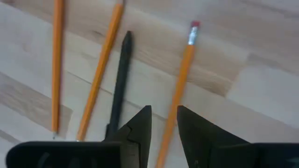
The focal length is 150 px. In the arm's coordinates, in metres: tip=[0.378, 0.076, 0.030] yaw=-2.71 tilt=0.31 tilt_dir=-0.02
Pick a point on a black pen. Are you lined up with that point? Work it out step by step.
Black pen: at (120, 79)
Where the gripper would land: (172, 95)
Gap right in the image ≈ -0.052 m
Gap up in the image ≈ 0.013 m
Image right, in the arm's axes = (cos(yaw), sin(yaw)) = (cos(-2.71), sin(-2.71)) = (-0.908, -0.418)
Image up, in the arm's axes = (-sin(yaw), cos(yaw)) = (0.418, -0.908)
Move = gap right × image right + gap up × image up = -0.052 × (-0.908, -0.418) + 0.013 × (0.418, -0.908) = (0.053, 0.010) m
Target = tip + move = (0.378, 0.076) + (0.053, 0.010) = (0.431, 0.086) m
Length of the move = √(0.053² + 0.010²) = 0.054 m
Lined up (within 0.02 m)? 0.054 ≥ 0.02, so no
